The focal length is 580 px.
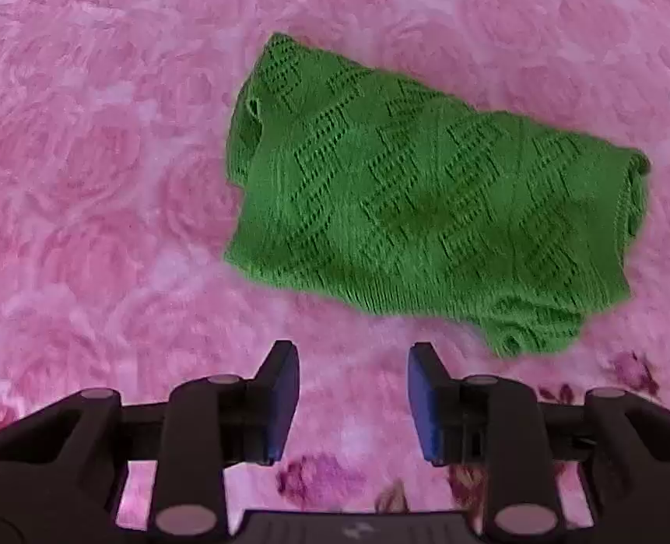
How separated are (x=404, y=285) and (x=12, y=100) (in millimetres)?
513

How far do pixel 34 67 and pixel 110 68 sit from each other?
0.365ft

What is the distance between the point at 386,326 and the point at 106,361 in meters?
0.237

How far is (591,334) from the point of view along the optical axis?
46.4 centimetres

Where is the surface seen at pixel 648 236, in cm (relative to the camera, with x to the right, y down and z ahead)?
(30.6, -2.9, 50.7)

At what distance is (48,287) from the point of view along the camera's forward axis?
49.1cm

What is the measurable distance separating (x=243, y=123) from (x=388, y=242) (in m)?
0.194

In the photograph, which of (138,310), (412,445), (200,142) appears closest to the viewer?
(412,445)

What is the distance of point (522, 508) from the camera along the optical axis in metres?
0.065

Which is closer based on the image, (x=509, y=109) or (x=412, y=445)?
(x=412, y=445)

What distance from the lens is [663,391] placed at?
0.437 metres

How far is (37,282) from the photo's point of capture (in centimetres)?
49.3

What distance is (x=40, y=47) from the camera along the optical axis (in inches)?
24.94

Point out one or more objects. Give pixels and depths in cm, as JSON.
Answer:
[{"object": "green knitted sweater", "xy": [431, 201], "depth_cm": 45.7}, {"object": "pink floral bedspread", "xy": [56, 91], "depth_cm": 60.0}]

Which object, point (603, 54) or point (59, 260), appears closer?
point (59, 260)

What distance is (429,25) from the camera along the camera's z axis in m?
0.633

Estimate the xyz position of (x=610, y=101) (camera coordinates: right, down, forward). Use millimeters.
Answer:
(311, -188, 581)

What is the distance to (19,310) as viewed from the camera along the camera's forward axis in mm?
479
